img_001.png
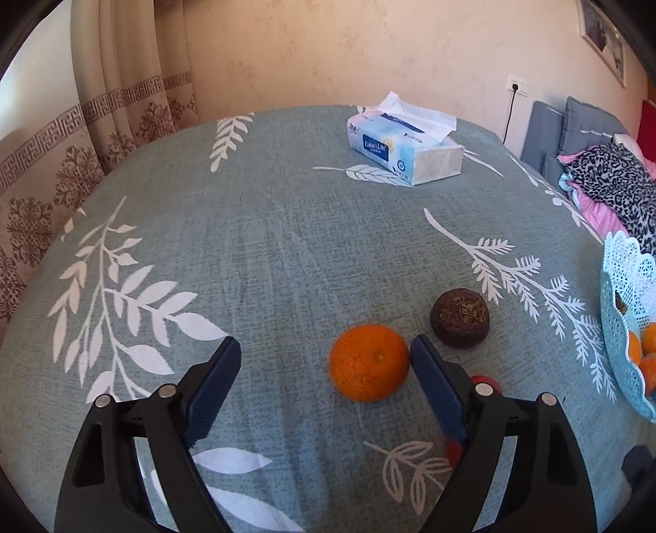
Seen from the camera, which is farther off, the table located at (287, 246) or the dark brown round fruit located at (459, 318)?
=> the table
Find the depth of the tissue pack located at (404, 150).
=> 22.9cm
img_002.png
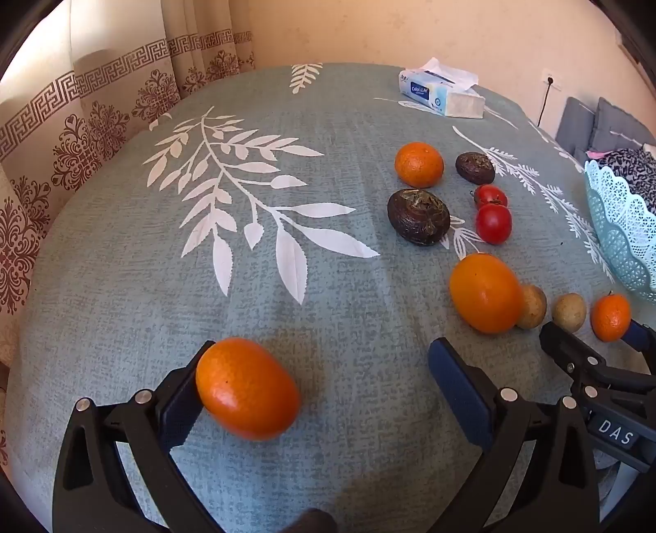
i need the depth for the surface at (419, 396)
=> 9.7cm
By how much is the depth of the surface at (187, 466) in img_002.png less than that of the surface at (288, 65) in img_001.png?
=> 64.4cm
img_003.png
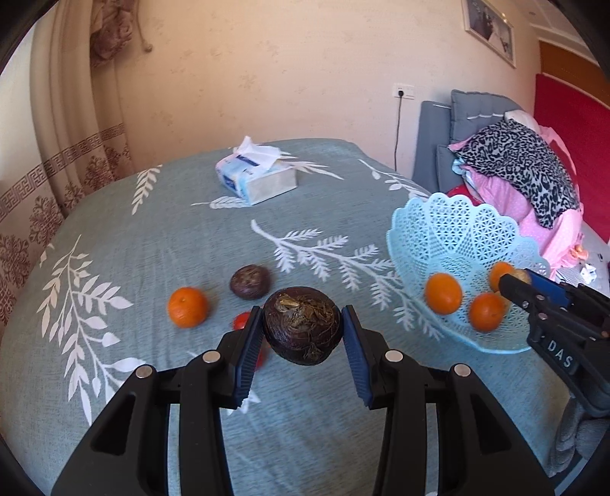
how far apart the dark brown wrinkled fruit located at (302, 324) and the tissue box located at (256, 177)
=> 28.2cm
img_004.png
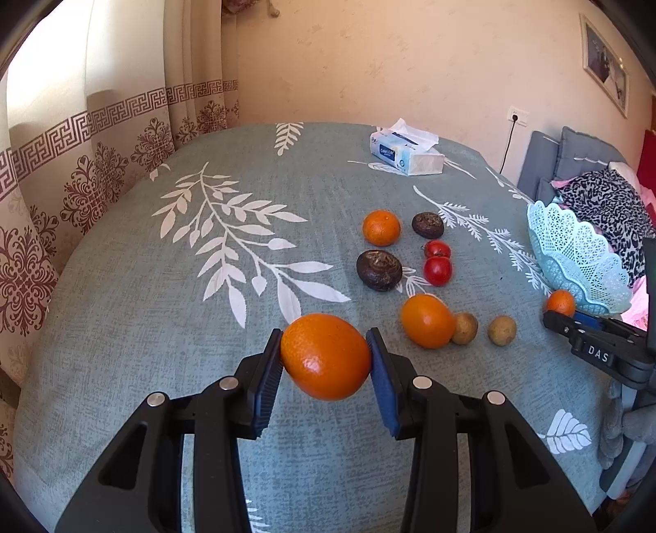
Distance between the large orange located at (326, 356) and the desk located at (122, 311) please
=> 20.6cm
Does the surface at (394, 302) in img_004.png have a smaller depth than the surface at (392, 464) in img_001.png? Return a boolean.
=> false
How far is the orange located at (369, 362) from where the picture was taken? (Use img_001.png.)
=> 10.6cm
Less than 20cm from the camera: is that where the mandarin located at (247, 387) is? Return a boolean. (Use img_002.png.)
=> true
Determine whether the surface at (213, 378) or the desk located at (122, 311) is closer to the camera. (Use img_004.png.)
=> the surface at (213, 378)
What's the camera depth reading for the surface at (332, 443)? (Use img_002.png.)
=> 8.7cm
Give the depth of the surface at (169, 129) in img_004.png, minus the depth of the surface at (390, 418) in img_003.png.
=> 41.3cm
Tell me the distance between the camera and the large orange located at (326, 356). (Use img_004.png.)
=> 9.3cm
